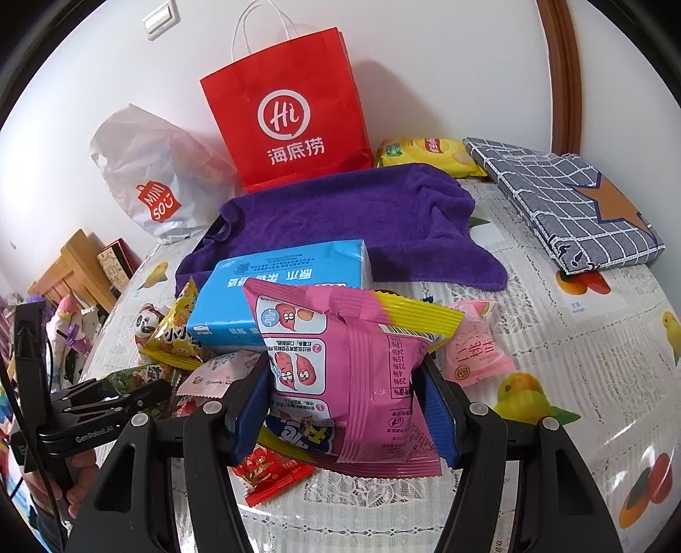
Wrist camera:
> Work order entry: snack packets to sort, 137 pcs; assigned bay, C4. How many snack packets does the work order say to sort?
The work order says to sort 137 pcs.
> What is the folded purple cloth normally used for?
It looks like a towel, which is normally used for drying or wiping things.
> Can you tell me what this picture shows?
A black gripper is at a packet above a table covered with a patterned cloth, with snacks, bags and folded fabrics on it.
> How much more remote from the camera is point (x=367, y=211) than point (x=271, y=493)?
By about 223 mm.
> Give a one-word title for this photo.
Tabletop
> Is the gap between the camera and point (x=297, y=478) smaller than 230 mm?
Yes
